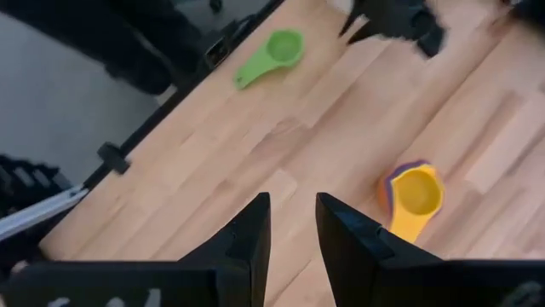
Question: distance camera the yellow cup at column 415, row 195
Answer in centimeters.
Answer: 38.9cm.

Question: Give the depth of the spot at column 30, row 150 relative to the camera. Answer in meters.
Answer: 1.151m.

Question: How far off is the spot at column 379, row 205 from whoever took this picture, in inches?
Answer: 17.2in.

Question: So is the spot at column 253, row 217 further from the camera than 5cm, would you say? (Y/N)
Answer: Y.

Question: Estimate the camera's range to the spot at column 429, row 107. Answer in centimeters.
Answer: 46.1cm.

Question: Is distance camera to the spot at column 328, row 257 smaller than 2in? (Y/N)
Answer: N.

